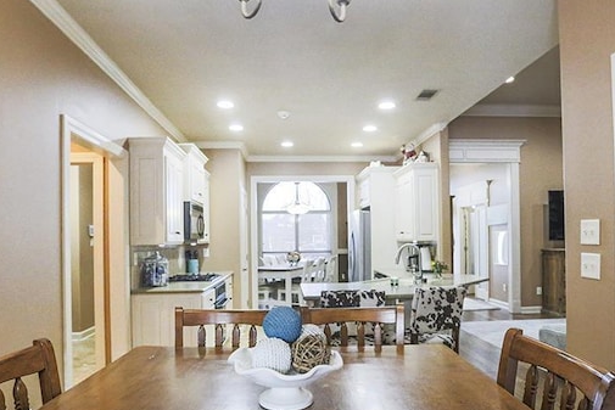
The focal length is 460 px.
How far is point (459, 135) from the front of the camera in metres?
5.99

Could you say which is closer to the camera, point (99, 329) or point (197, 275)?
point (99, 329)

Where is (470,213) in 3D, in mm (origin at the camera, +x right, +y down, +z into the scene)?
(3163, 169, 9067)

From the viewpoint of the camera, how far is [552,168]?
6.46 m

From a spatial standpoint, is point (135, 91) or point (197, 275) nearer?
point (135, 91)

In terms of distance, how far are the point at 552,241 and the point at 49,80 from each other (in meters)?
6.42

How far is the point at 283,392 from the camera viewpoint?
3.82ft

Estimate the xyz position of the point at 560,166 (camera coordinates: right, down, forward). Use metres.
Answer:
(3.44, -0.53, 6.41)

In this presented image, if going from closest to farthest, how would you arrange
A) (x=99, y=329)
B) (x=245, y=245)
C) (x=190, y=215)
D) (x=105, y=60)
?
(x=105, y=60), (x=99, y=329), (x=190, y=215), (x=245, y=245)

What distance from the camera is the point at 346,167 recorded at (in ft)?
25.3

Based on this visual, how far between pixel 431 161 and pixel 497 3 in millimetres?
3375

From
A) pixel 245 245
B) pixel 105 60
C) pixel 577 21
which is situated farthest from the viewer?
pixel 245 245

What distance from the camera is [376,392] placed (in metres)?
1.31

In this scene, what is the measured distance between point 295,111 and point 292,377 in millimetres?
3948

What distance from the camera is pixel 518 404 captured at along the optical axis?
1224 mm

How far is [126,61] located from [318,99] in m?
1.78

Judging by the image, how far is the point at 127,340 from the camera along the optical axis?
374 cm

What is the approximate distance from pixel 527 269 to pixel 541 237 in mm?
482

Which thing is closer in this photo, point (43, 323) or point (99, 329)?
point (43, 323)

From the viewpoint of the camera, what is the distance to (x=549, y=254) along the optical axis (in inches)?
252

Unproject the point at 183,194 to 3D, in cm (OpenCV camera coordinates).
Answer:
(-129, -11, 469)

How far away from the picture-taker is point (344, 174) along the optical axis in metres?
7.71

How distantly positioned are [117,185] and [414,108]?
3.02m
